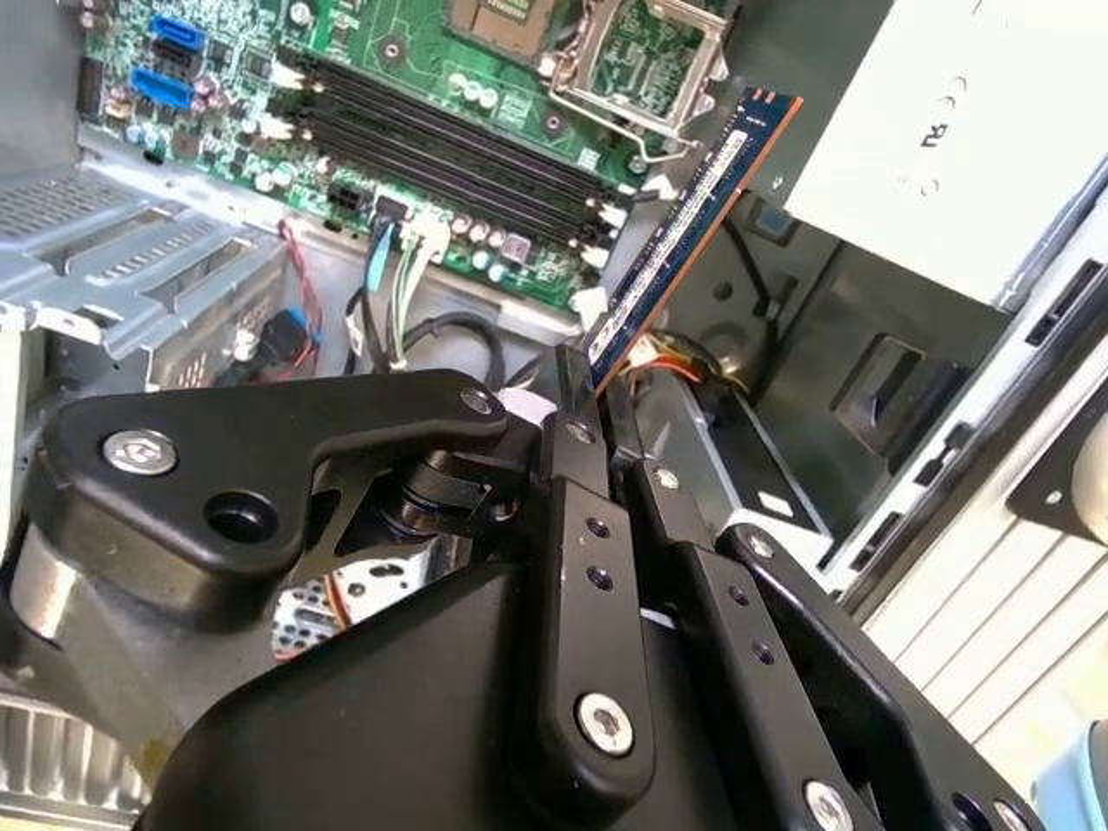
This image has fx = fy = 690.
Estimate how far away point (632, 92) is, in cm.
30.4
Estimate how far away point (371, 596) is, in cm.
34.1
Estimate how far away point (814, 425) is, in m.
0.31
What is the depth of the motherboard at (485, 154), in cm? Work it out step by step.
True span ≈ 24.6 cm
Edge pixels: (144, 154), (681, 154)
Apparent span = 681 - 144 = 537 px
Distance = focal length · true span / apparent span = 690 · 24.6 / 537 = 31.6 cm
